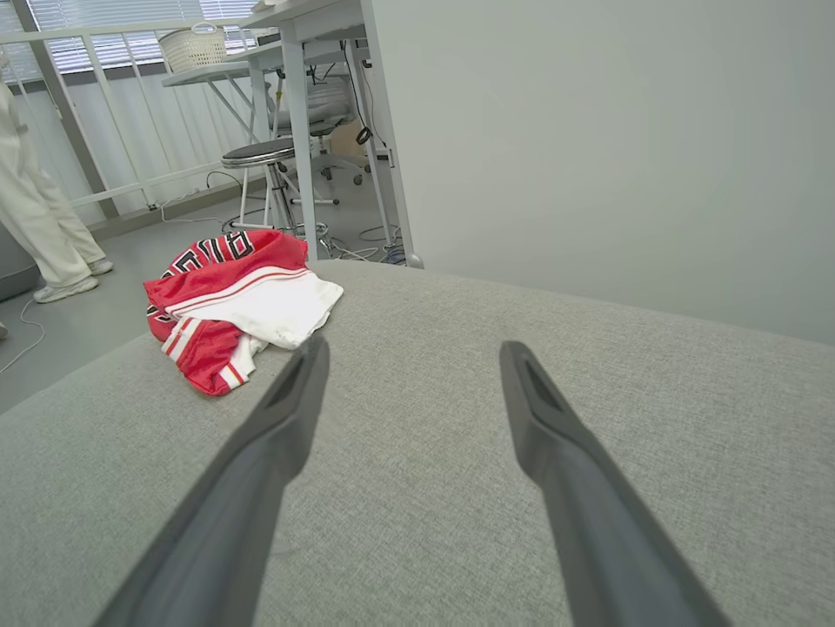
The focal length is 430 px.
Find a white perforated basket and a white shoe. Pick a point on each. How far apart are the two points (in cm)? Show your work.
White perforated basket: at (192, 44), depth: about 183.7 cm
White shoe: at (49, 294), depth: about 193.8 cm
Gap in the image plane: about 130.7 cm
Depth gap = 193.8 - 183.7 = 10.1 cm
Straight-line distance = sqrt(gap in the image plane^2 + depth gap^2) = sqrt(130.7^2 + 10.1^2) = 131.1 cm
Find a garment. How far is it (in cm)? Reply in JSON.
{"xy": [238, 297], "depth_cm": 42.3}
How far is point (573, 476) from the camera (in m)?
0.071
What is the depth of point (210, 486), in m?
0.068
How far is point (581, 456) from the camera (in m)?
0.073
